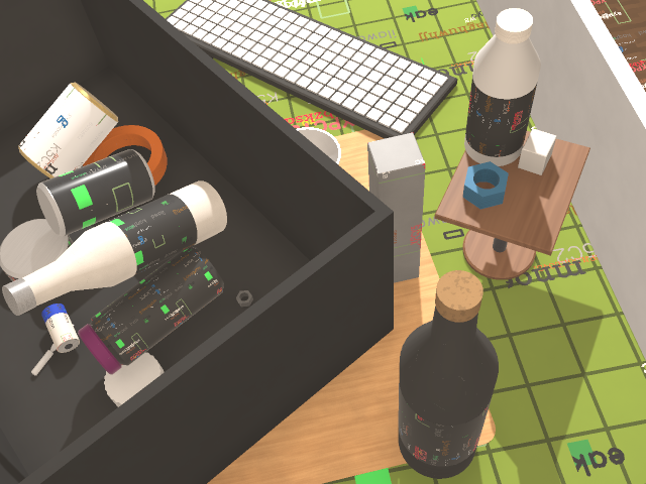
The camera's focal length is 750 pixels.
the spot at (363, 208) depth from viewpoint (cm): 64.7
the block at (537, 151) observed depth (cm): 73.0
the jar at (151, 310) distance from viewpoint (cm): 74.8
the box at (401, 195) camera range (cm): 70.9
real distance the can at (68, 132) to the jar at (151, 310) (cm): 28.1
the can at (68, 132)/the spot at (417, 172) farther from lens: can at (68, 132)
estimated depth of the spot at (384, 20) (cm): 108.6
